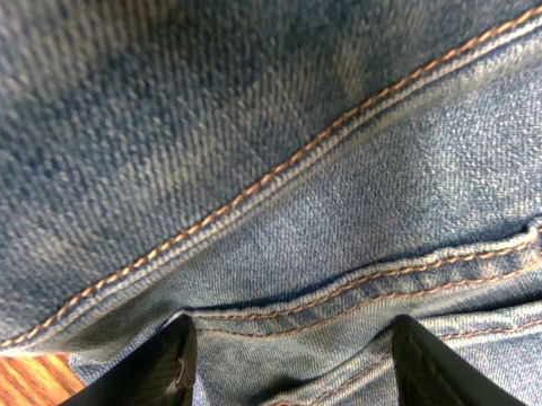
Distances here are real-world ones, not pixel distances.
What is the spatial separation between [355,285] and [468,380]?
34 mm

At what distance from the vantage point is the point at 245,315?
0.304 ft

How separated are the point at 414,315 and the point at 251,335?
4.5cm

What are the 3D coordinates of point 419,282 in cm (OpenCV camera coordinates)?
(3.6, 1.9, 8.6)

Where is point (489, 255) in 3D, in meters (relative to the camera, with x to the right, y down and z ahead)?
(0.053, 0.013, 0.084)

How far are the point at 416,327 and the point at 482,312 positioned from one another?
36mm

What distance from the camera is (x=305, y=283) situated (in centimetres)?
9.0

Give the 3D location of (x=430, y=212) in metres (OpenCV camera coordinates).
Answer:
(0.036, 0.002, 0.080)

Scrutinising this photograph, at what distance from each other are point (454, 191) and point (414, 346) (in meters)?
0.04

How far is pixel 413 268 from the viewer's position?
0.09 metres

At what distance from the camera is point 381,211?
0.08 metres

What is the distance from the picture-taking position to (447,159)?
2.89 inches

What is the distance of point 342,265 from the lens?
3.45 inches

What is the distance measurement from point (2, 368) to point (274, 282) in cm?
8.3

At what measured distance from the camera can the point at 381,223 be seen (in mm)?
82

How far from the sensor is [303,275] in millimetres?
88

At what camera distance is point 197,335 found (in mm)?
97
